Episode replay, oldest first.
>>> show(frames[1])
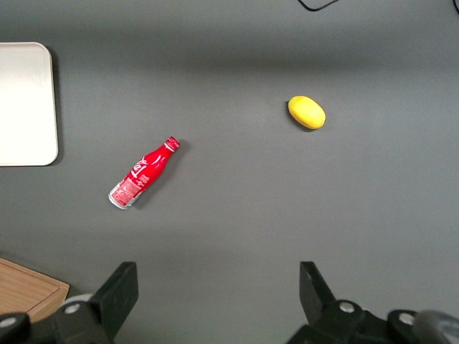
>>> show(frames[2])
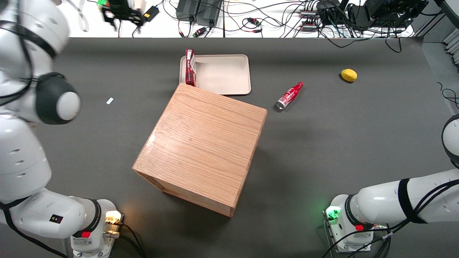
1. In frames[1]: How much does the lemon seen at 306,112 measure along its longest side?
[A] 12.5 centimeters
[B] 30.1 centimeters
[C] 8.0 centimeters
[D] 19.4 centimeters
[C]
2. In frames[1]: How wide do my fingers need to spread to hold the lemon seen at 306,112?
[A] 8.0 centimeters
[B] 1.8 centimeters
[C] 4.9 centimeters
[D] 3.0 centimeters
[C]
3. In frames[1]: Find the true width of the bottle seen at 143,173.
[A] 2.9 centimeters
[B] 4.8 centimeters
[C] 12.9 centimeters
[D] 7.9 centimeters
[B]
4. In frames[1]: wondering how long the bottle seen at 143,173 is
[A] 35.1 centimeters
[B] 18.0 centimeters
[B]
